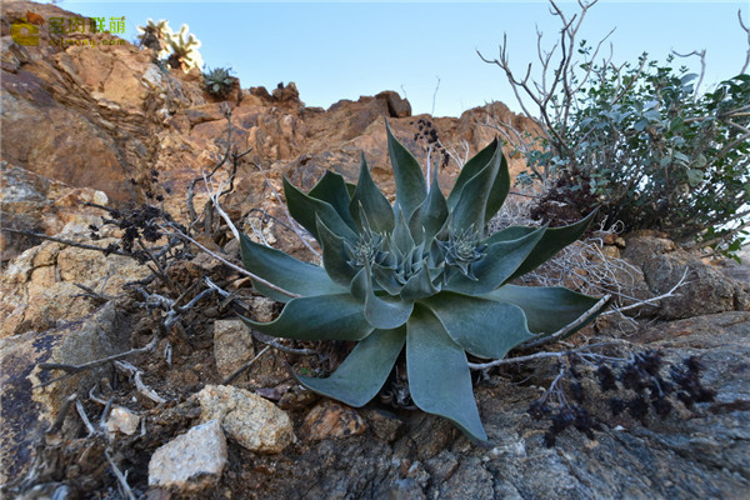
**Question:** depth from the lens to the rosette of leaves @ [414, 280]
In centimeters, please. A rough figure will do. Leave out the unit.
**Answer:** 49

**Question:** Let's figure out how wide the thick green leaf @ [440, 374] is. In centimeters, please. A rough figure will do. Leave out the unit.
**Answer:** 6

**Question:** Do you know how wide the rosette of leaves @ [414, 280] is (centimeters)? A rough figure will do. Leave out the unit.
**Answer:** 38

